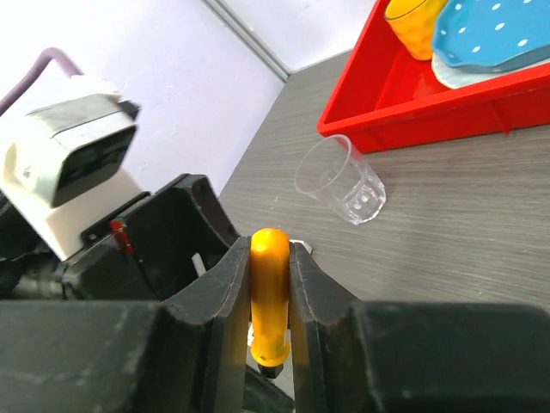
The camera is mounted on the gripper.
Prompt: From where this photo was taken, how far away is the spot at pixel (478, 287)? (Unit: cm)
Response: 28.1 centimeters

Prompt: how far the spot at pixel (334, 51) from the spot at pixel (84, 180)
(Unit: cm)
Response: 73.1 centimeters

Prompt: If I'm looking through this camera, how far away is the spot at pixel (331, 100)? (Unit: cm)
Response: 47.1 centimeters

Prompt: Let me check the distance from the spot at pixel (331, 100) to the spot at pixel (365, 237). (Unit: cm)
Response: 20.0 centimeters

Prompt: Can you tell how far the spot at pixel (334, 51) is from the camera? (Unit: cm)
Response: 76.6 centimeters

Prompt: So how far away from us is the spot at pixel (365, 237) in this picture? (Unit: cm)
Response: 40.1 centimeters

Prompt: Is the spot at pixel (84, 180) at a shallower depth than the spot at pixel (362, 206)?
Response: yes

